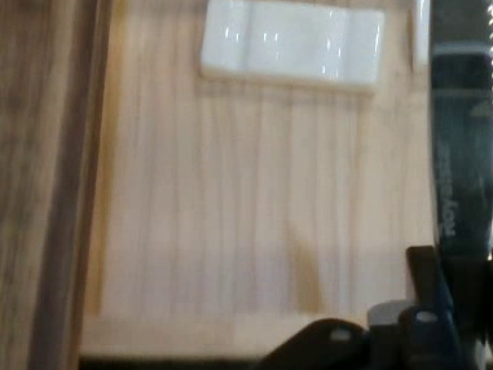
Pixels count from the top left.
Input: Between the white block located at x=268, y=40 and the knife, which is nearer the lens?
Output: The knife
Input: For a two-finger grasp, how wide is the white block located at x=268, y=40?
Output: 1.8 inches
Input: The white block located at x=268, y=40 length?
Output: 4.0 inches
